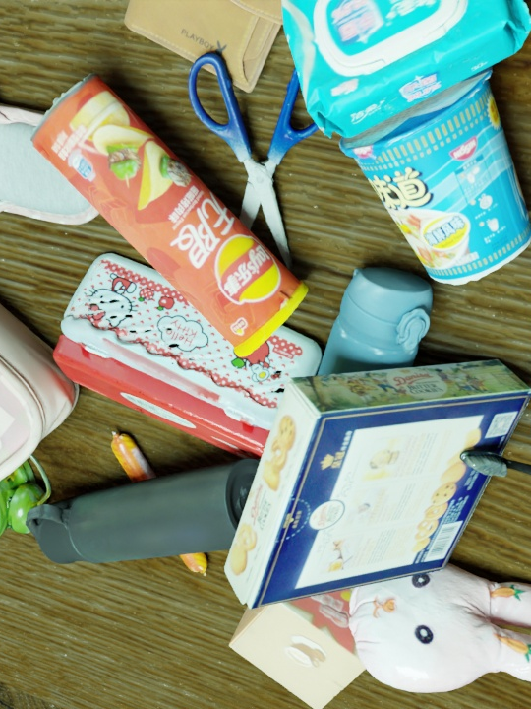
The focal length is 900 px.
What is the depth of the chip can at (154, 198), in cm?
64.2
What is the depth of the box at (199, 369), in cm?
73.0
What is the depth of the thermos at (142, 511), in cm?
75.8
